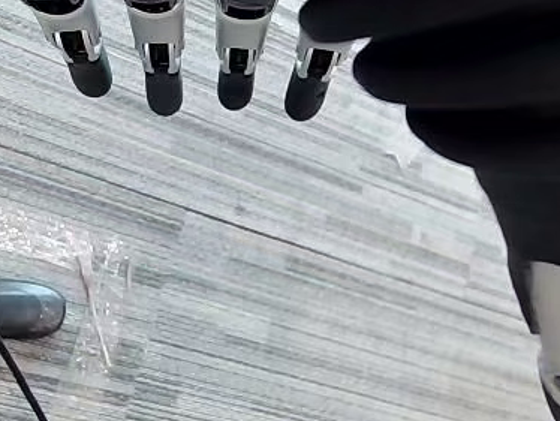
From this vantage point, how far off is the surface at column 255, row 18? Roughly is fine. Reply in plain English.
In this image, the depth of the surface at column 255, row 18 is roughly 13 cm.

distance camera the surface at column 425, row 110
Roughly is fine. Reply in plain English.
Seen from the camera, the surface at column 425, row 110 lies at a depth of 7 cm.

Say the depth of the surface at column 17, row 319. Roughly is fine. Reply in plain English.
The photo places the surface at column 17, row 319 at a depth of 47 cm.

